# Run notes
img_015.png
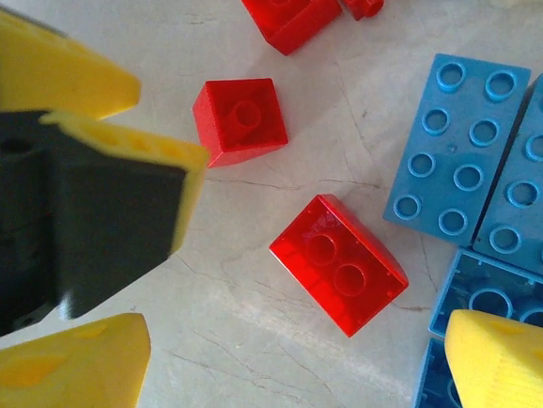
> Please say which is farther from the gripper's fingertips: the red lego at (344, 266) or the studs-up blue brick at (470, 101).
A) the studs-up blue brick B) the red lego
A) the studs-up blue brick
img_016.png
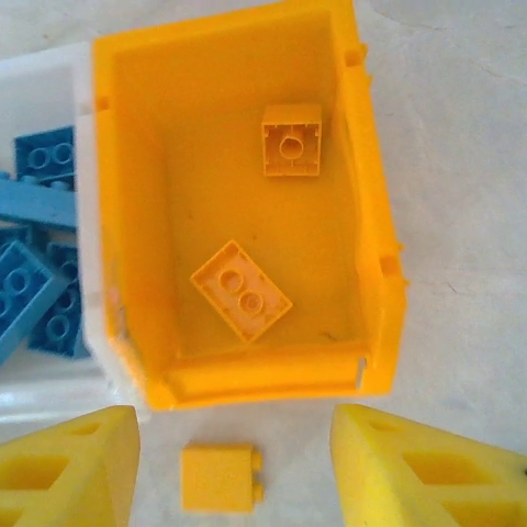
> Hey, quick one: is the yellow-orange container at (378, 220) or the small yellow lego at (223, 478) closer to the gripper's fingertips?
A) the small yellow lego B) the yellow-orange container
B) the yellow-orange container
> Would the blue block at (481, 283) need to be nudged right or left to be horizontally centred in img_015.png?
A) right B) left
B) left
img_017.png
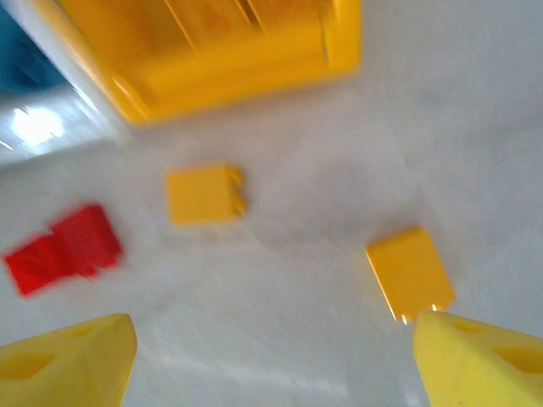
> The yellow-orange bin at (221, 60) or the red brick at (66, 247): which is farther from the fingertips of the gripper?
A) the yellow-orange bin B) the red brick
B) the red brick
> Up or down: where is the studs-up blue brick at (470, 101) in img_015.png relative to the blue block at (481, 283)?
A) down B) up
B) up
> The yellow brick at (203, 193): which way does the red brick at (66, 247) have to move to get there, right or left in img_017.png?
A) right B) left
A) right
